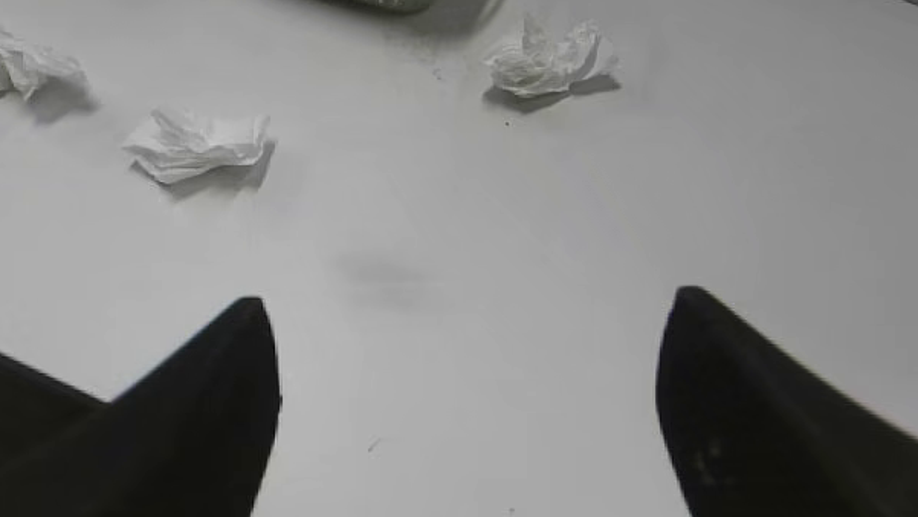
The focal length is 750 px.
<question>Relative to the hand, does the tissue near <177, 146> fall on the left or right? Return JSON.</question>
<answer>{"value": "left"}</answer>
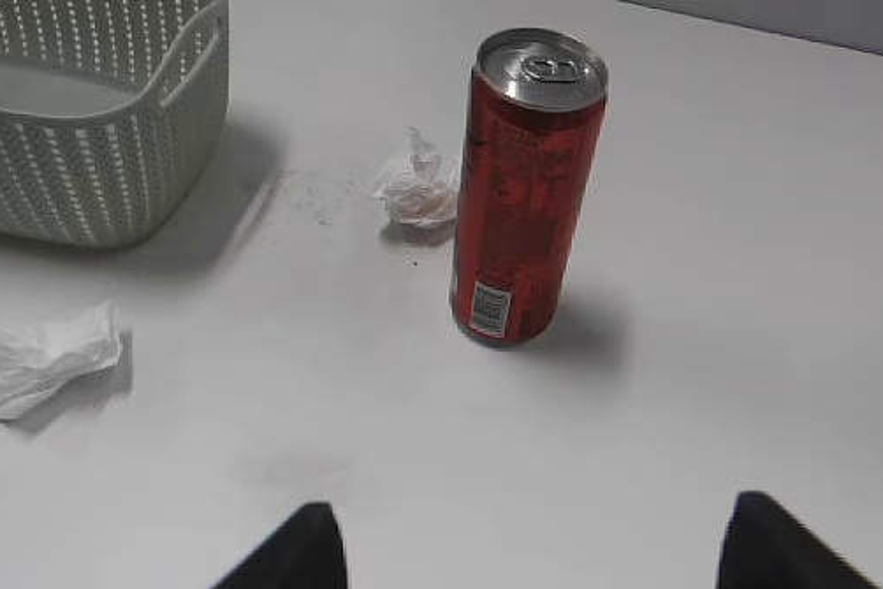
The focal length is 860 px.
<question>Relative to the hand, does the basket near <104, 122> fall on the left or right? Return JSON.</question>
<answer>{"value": "left"}</answer>
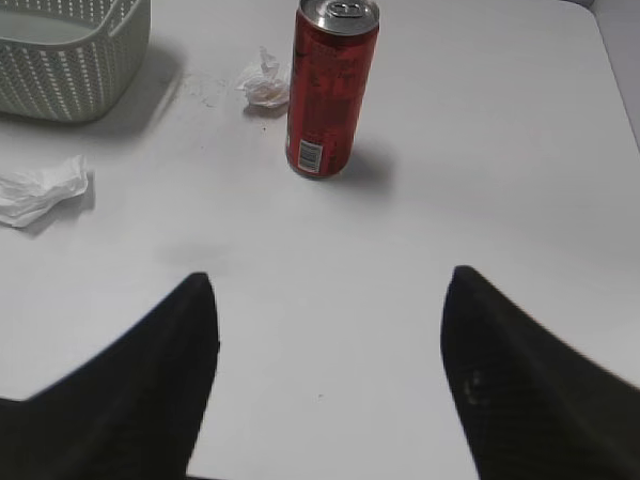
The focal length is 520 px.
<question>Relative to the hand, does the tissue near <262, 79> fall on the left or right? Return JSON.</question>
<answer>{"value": "left"}</answer>
